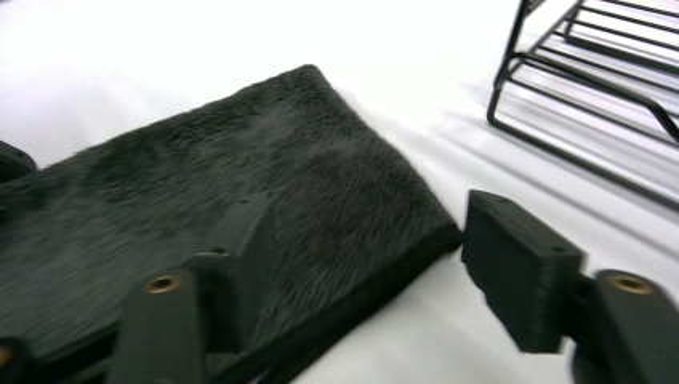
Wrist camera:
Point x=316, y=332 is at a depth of 5.1 inches.
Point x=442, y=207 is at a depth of 6.6 inches.
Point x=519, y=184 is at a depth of 7.2 inches.
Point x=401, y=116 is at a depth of 8.6 inches.
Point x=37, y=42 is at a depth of 12.5 inches.
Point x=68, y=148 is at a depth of 9.0 inches.
